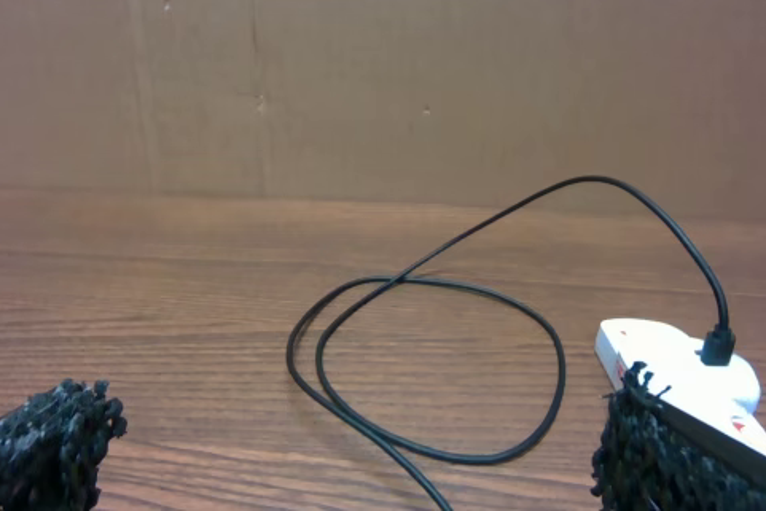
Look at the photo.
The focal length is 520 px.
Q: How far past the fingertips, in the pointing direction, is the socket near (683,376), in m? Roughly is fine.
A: The socket near (683,376) is 0.15 metres ahead.
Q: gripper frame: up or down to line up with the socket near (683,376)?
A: Move the gripper down.
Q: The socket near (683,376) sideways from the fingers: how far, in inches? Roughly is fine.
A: 7 inches right or so.
